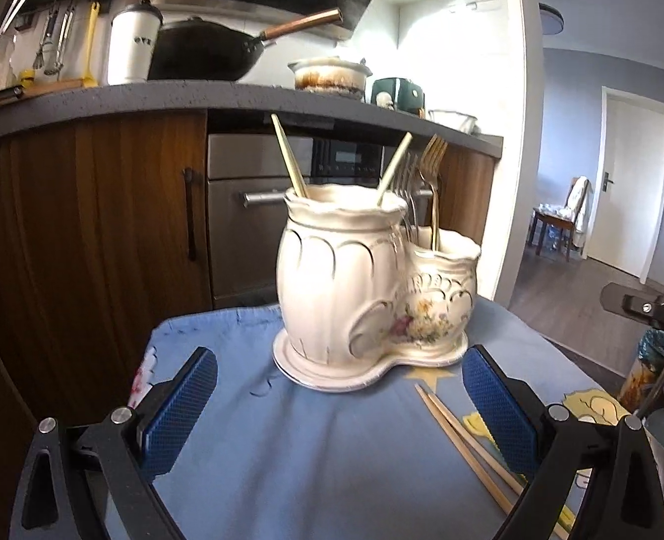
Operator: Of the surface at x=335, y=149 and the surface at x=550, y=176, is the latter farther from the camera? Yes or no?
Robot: yes
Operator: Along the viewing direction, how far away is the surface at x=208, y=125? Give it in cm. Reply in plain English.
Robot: Somewhere near 44.2 centimeters.
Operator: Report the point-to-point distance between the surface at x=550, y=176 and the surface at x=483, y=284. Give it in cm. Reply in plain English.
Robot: About 270.6 centimeters apart.
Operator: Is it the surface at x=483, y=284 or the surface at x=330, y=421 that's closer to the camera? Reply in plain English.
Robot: the surface at x=330, y=421
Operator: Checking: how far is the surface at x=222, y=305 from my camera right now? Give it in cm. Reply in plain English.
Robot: I'd say 55.0 centimeters.
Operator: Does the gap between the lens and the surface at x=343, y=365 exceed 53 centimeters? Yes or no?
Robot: no
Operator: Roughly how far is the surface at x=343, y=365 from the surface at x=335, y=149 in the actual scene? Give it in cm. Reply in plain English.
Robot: approx 47.9 centimeters
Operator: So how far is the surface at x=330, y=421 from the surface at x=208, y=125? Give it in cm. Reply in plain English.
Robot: I get 47.2 centimeters.
